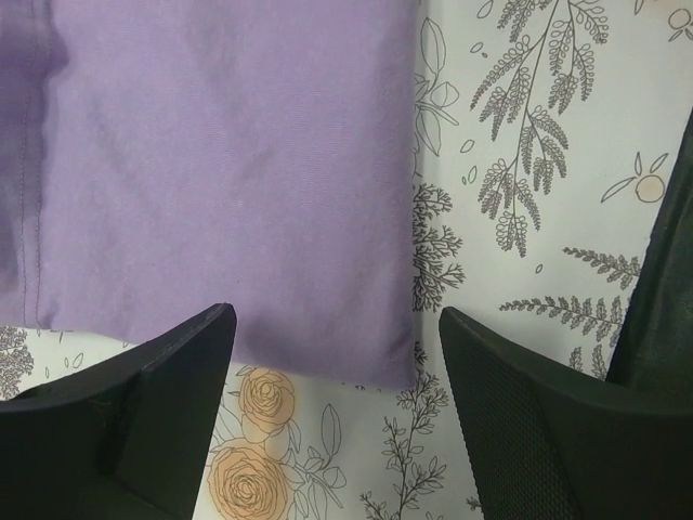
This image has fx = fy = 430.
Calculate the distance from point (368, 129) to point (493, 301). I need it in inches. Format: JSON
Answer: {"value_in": 2.9}
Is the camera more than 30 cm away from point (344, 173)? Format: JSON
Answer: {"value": false}
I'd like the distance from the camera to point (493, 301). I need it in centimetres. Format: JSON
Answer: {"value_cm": 14.7}
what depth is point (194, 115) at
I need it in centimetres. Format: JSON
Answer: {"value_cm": 17.0}
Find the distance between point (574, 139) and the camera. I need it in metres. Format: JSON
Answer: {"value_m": 0.138}
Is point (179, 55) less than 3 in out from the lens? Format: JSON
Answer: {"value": false}
